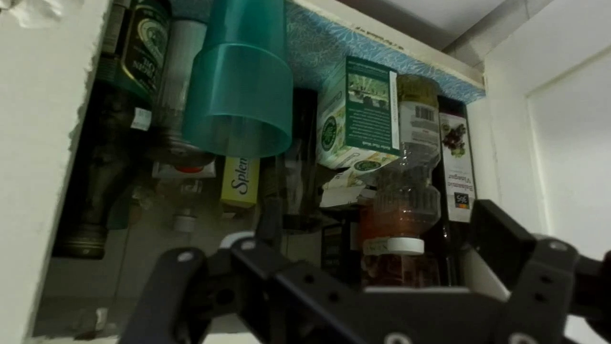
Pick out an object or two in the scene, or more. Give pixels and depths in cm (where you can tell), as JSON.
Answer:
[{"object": "clear bottle", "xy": [417, 157]}, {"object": "yellow box", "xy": [240, 179], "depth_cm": 47.1}, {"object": "blue cup", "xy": [238, 100], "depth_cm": 24.8}, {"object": "green box", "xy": [372, 105], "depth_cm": 38.6}]

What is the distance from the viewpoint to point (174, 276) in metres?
0.10

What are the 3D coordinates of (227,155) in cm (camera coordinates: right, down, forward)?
(-6.9, -1.5, 29.7)

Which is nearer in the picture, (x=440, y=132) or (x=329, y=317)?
(x=329, y=317)

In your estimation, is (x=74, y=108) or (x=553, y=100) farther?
(x=553, y=100)

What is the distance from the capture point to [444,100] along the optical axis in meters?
0.47

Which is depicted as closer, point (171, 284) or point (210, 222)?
point (171, 284)

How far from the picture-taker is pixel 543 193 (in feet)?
1.10

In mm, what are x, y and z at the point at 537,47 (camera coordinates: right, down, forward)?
(232, -127, 355)

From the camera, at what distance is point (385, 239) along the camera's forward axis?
430 millimetres

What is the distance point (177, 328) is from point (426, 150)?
360mm

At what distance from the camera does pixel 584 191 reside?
0.30 m

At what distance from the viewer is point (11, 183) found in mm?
171

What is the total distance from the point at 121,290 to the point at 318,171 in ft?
1.00

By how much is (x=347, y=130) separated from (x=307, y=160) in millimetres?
91

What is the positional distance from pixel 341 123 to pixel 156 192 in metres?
0.27

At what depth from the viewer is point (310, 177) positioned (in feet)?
1.43

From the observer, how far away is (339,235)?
1.857 ft
